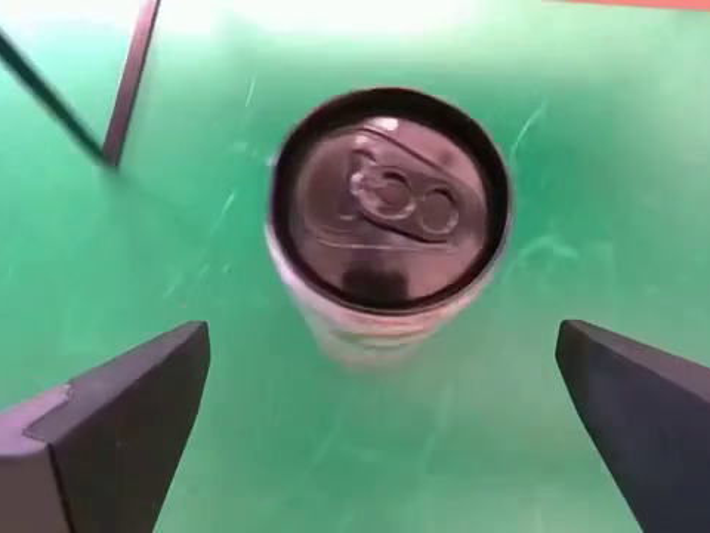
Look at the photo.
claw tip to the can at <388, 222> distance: 2.9 cm
